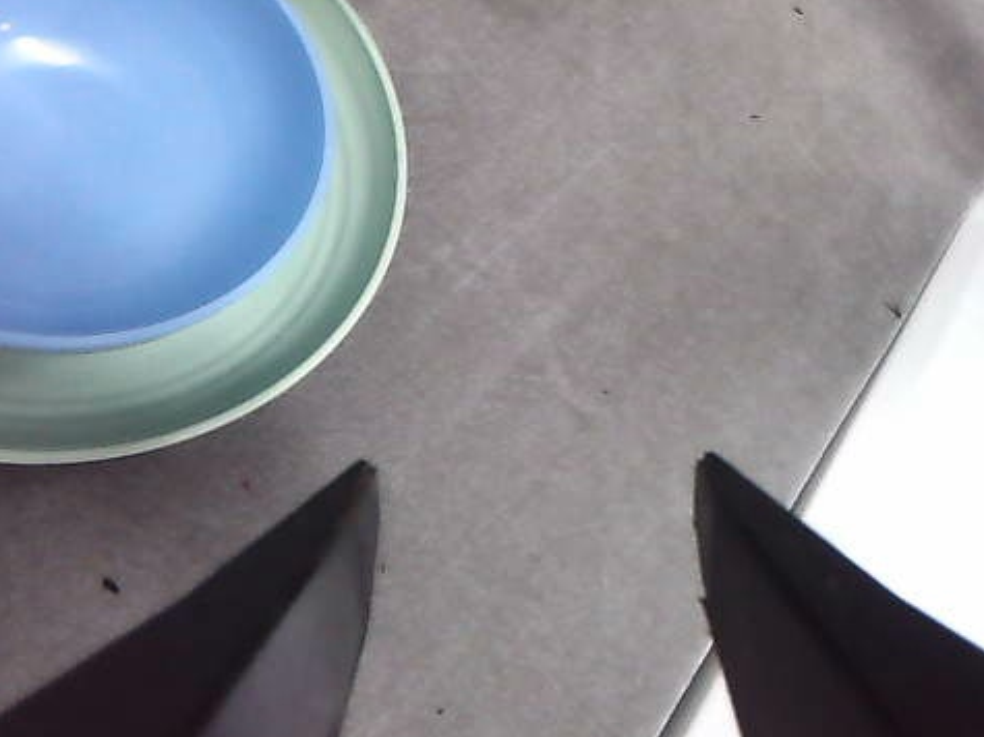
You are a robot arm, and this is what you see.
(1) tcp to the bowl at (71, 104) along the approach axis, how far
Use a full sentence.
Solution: The gripper's remaining advance to be level with the bowl is 17.8 cm.
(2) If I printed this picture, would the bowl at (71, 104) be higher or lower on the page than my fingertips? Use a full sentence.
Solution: In the picture, the bowl at (71, 104) appears higher than the fingertips.
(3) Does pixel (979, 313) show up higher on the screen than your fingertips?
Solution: Yes.
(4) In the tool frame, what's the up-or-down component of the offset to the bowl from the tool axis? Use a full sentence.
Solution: The vertical component of the bowl's offset from the gripper axis, in the wrist image, is 1.5 cm up.
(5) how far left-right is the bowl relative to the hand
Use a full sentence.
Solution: Seen from the wrist camera, the bowl is offset from the fingertips by 14.2 cm left.
